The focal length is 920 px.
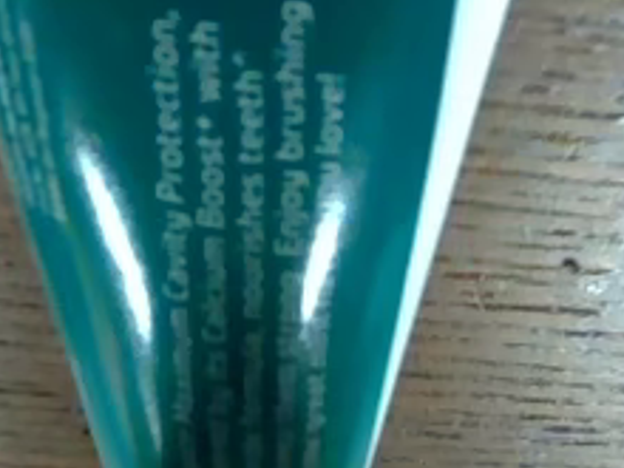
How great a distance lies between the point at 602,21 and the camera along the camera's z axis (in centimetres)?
6.2

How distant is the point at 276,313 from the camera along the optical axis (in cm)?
4.7

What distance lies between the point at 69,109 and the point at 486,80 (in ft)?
0.109

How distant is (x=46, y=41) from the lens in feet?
0.133

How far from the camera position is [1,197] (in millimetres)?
69

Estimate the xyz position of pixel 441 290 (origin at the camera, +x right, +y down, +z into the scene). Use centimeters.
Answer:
(1.1, 0.5, 7.8)

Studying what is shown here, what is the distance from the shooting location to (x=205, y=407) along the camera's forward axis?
0.051 meters

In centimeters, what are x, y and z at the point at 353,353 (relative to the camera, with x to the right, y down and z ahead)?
(0.2, 0.6, 5.0)

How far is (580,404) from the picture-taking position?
88 mm

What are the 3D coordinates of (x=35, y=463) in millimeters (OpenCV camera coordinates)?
(-28, 23, 91)

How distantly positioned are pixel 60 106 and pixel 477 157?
0.036m

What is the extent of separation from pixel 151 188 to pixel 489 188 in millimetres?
35

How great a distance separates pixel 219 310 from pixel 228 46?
0.046 feet

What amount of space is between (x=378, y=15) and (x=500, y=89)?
27 mm

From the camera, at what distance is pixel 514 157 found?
69 mm

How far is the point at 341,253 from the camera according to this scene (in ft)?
0.152

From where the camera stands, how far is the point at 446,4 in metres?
0.042
